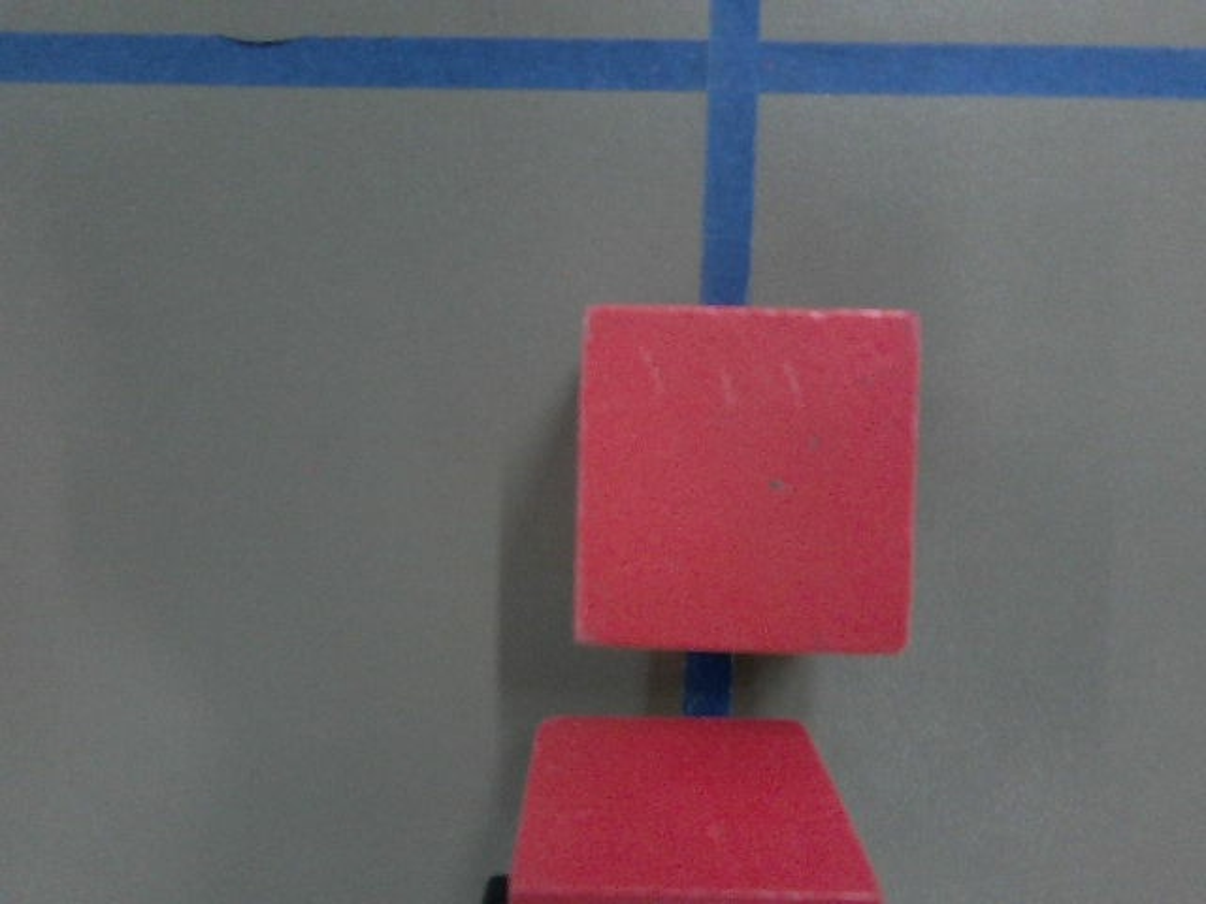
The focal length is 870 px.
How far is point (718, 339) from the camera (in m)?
0.128
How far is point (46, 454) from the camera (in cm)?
18.4
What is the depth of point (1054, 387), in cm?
17.5
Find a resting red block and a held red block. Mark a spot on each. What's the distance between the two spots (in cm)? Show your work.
Resting red block: at (750, 483), depth ≈ 12.9 cm
Held red block: at (696, 812), depth ≈ 13.1 cm
Gap in the image plane ≈ 5.0 cm
Depth gap = 13.1 - 12.9 = 0.2 cm
Distance = sqrt(gap in the image plane^2 + depth gap^2) = sqrt(5.0^2 + 0.2^2) = 5.0 cm
